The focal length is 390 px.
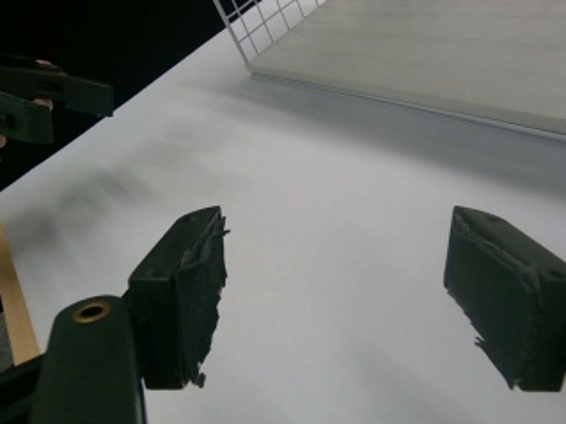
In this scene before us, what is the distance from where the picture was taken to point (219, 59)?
0.482 metres

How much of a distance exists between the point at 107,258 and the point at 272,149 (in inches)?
6.19

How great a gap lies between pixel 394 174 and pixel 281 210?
7.9 cm

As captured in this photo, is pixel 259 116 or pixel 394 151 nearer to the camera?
pixel 394 151

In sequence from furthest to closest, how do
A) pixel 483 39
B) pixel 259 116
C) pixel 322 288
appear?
pixel 259 116 → pixel 483 39 → pixel 322 288

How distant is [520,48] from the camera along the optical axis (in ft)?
0.827

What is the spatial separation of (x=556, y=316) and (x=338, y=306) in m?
0.140

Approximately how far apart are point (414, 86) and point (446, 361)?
192 millimetres

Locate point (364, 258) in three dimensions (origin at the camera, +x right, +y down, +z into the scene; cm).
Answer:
(4.5, 2.6, 21.2)

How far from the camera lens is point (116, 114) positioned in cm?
49.6

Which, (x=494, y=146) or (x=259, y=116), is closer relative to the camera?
(x=494, y=146)

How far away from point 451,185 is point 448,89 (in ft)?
0.260

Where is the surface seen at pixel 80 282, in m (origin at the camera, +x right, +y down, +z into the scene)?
(-0.156, 0.055, 0.306)

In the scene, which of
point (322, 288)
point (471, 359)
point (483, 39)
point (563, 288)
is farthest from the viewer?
point (483, 39)

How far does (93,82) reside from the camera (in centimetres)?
29.0

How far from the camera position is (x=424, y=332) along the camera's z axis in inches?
6.80

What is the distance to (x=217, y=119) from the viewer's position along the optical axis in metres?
0.385

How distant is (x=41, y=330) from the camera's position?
0.286m

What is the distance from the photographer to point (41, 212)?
40.6 cm

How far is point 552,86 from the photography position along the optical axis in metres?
0.219

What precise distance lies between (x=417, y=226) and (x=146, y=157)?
289 millimetres

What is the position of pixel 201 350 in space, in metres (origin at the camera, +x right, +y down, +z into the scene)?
(-0.017, 0.029, 0.081)

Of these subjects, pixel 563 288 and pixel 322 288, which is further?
pixel 322 288
